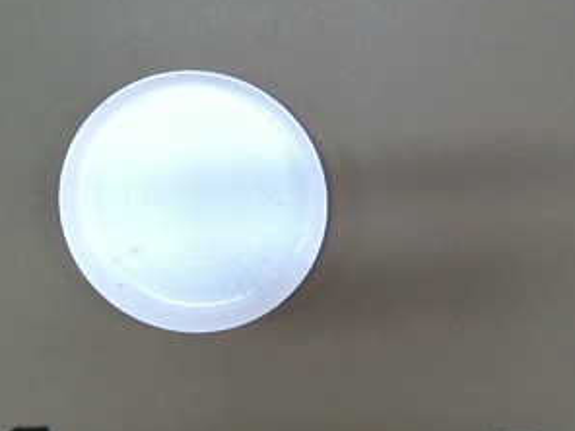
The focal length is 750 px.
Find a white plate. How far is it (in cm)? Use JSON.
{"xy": [193, 200], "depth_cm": 53.2}
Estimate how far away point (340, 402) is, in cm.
56.3
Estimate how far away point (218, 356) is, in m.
0.556
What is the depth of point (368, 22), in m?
0.516
